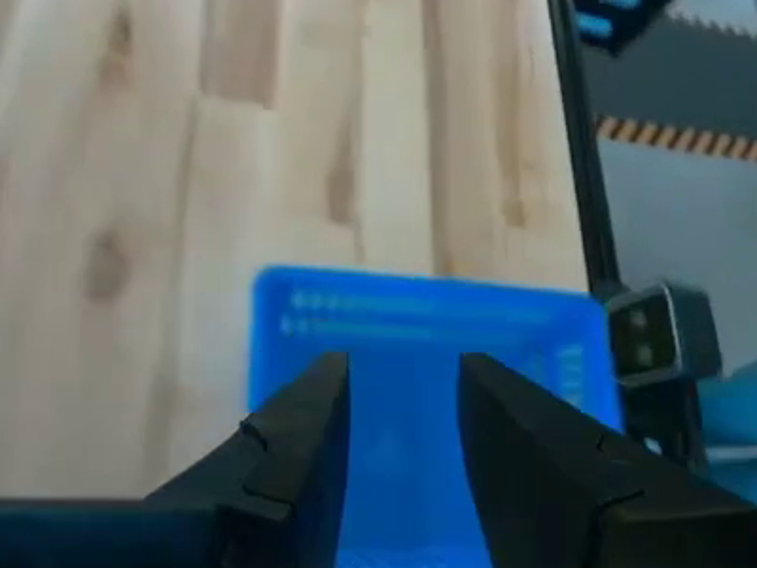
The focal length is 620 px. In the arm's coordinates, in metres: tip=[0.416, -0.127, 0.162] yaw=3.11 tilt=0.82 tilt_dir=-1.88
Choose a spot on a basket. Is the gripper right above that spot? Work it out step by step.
Basket: pixel (411, 334)
Spot straight below the gripper: (265, 482)
Offset right in the image ≈ 0.059 m
Offset up in the image ≈ 0.065 m
Image right, in the arm's axes = (cos(yaw), sin(yaw)) = (cos(3.11), sin(3.11)) = (-1.000, 0.032)
Image up, in the arm's axes = (-sin(yaw), cos(yaw)) = (-0.032, -1.000)
Move = offset right × image right + offset up × image up = 0.059 × (-1.000, 0.032) + 0.065 × (-0.032, -1.000) = (-0.061, -0.063) m
New position = tip + move = (0.416, -0.127) + (-0.061, -0.063) = (0.355, -0.190) m
Length of the move = √((-0.061)² + (-0.063)²) = 0.088 m
Lined up (within 0.02 m)? 0.088 ≥ 0.02, so no
